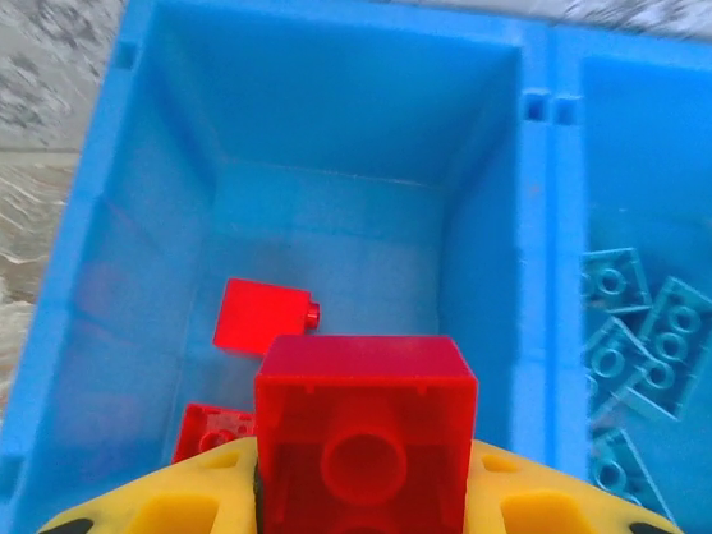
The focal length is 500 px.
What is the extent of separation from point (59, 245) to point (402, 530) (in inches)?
5.16

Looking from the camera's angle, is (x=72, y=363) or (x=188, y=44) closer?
(x=72, y=363)

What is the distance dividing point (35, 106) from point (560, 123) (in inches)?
9.94

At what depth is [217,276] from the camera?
10.29 inches

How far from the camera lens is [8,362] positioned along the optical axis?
9.68 inches

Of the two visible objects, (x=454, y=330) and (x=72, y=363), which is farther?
(x=454, y=330)

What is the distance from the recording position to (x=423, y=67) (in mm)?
193

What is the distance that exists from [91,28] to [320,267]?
0.147 meters

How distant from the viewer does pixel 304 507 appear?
7.7 centimetres

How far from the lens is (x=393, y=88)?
0.205 metres

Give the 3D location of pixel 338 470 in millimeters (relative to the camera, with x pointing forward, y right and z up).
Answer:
(75, -3, -31)

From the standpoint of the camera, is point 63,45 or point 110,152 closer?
point 110,152

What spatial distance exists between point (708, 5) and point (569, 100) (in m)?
0.082

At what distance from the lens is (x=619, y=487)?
0.728ft

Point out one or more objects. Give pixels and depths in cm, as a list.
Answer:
- red lego (364, 441): 7.4 cm

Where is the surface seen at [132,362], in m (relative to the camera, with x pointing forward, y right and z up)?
(0.188, -0.085, -0.036)

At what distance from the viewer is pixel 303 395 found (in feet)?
0.244

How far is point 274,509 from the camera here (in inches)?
2.97
